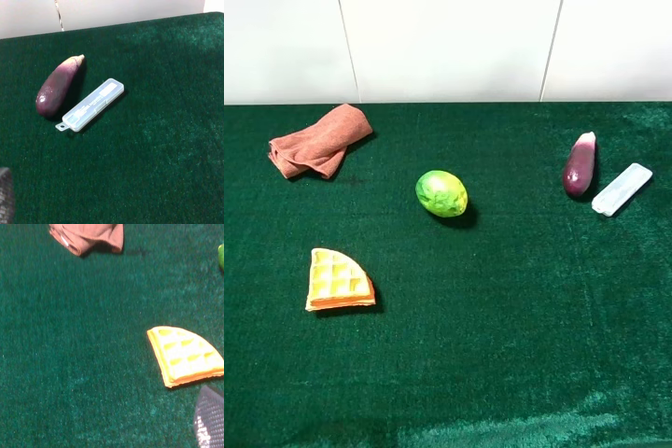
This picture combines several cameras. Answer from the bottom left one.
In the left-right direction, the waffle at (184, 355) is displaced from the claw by 139 millimeters right.
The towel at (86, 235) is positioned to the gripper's right.
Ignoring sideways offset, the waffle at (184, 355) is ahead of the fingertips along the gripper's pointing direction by 233 millimeters.
